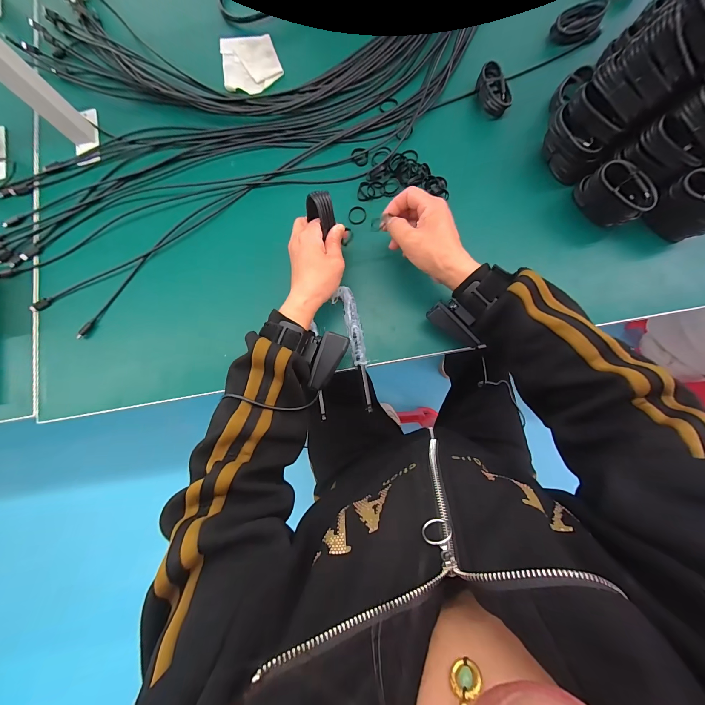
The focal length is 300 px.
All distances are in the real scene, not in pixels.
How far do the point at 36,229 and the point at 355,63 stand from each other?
56.3 centimetres

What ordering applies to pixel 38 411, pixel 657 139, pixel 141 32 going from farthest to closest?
1. pixel 141 32
2. pixel 38 411
3. pixel 657 139

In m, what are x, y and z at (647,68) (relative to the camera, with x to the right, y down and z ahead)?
(0.302, -0.291, 0.307)

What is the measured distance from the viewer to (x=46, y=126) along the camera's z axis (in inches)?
19.18

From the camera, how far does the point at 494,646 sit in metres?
0.17

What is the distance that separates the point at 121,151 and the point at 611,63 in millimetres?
667

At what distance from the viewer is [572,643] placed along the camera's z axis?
0.14m

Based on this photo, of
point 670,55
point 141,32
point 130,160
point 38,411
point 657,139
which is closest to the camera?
point 670,55

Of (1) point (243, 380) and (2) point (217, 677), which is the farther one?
(1) point (243, 380)

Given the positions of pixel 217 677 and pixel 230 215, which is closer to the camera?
pixel 217 677

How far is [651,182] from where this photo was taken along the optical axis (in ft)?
1.14

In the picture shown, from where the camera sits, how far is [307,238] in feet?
1.13

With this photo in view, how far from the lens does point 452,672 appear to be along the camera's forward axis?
16.2 centimetres

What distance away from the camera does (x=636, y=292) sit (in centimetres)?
40.1

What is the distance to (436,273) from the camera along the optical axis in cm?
33.3

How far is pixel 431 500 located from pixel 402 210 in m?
0.31

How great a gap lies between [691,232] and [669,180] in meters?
0.08

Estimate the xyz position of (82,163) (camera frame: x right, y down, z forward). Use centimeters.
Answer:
(-43.4, -30.4, 48.2)

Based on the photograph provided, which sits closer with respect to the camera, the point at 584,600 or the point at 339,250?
the point at 584,600

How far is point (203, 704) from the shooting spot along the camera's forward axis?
0.15m

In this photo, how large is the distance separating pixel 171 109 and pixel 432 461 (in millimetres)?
640

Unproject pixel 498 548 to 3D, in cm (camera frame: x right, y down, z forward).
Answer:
(9.5, 12.8, 19.5)

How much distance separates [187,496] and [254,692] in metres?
0.16
